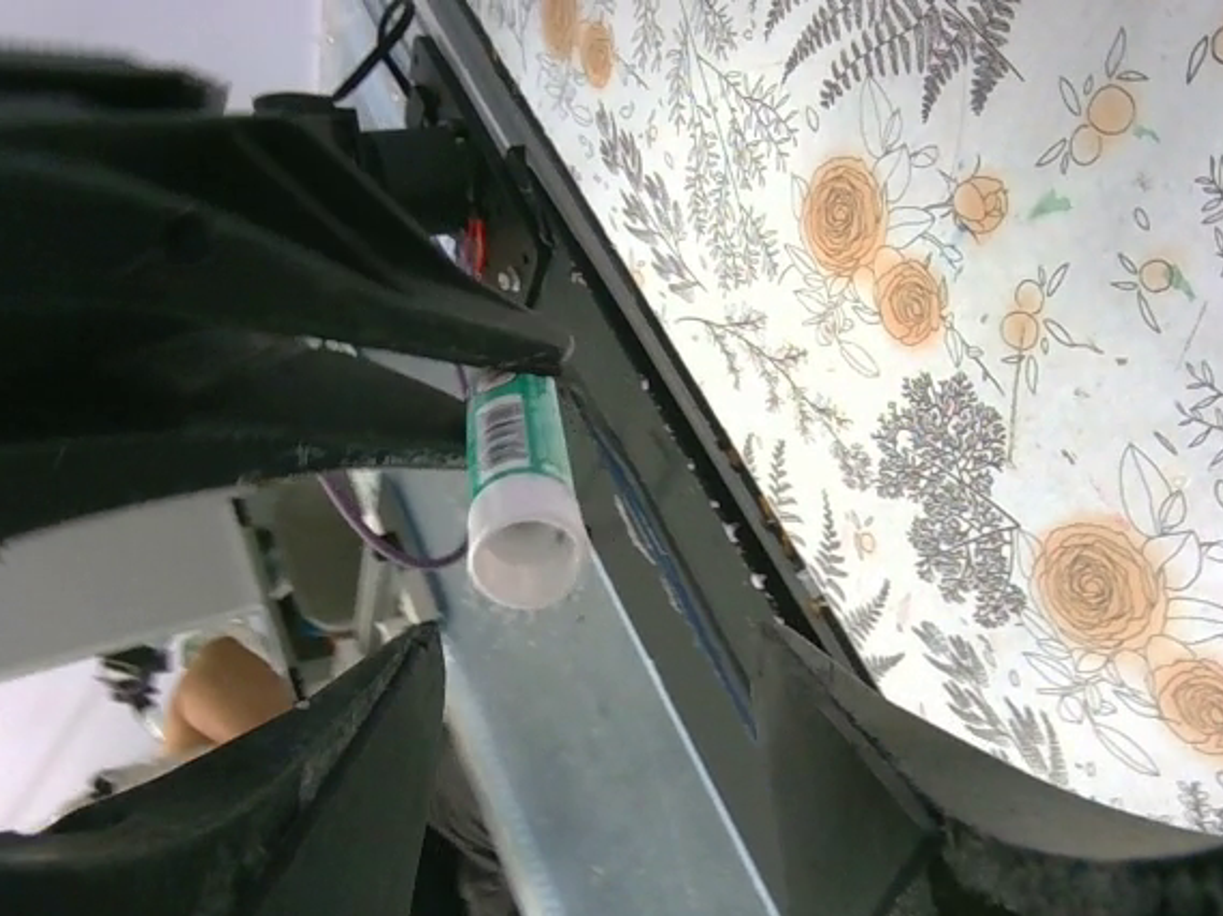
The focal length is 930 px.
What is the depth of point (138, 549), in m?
2.359
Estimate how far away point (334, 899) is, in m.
0.090
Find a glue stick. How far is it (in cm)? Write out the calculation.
Position in the image: (527, 532)
Endpoints: (469, 491), (572, 491)
Apparent size = 572 - 469 = 103 px
Physical size ≈ 1.8 cm
Distance from the camera = focal length × physical size / apparent size = 930 × 1.8 / 103 = 16.3 cm
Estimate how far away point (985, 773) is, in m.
0.085
